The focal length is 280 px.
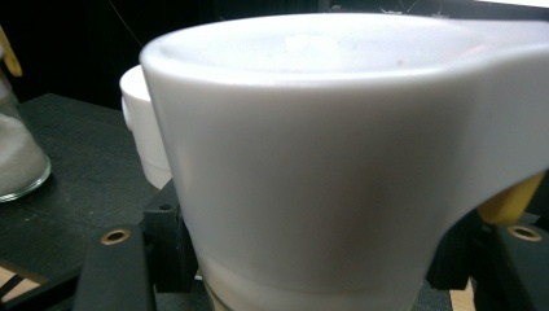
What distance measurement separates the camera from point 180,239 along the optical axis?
0.070 meters

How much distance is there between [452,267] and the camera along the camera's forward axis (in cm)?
7.1

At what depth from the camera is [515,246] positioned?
59mm

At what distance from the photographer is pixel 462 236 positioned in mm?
68

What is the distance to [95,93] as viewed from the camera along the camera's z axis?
1.226m

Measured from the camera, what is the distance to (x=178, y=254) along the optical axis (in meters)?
0.070

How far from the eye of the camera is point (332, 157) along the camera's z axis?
42 millimetres

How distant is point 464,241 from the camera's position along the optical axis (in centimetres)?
6.8

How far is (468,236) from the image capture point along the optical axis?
0.068 m

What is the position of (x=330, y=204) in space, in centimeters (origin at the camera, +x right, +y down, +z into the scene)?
(0.9, 0.8, 4.6)
